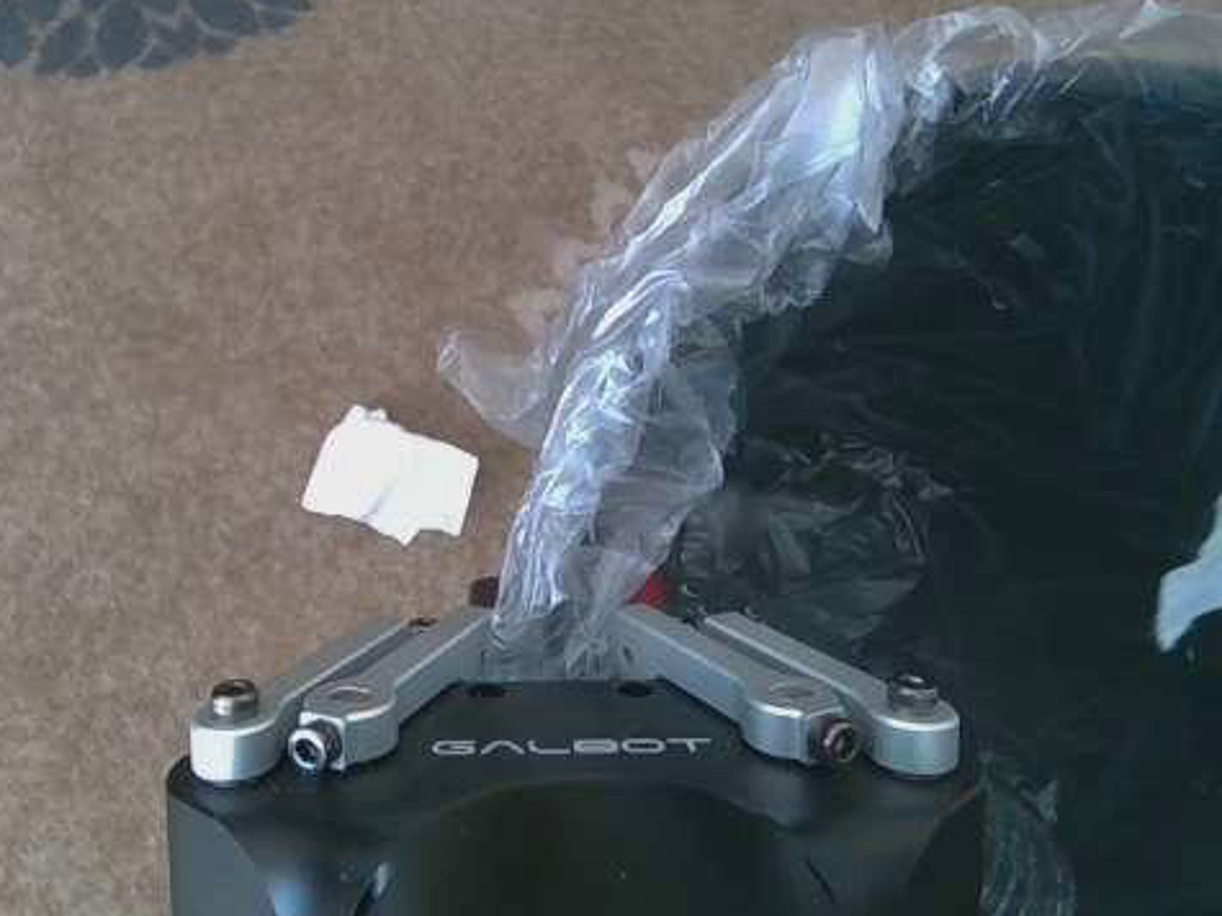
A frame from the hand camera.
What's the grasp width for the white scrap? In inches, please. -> 2.0
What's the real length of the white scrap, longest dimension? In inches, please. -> 3.0
